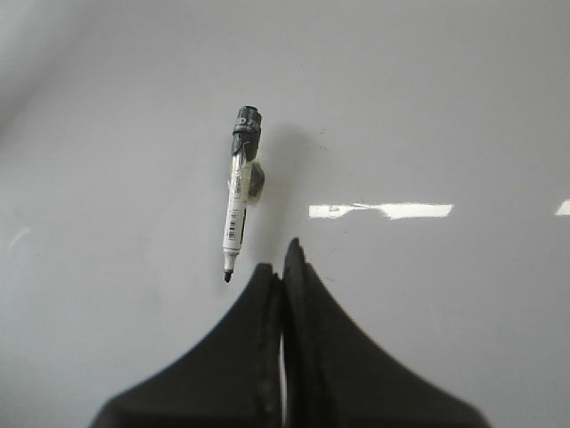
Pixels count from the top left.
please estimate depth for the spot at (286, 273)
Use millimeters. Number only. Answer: 120
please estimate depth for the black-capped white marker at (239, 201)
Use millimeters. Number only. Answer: 341
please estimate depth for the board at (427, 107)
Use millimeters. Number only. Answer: 375
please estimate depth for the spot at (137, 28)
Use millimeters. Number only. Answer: 377
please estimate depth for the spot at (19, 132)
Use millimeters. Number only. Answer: 369
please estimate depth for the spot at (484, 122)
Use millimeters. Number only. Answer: 375
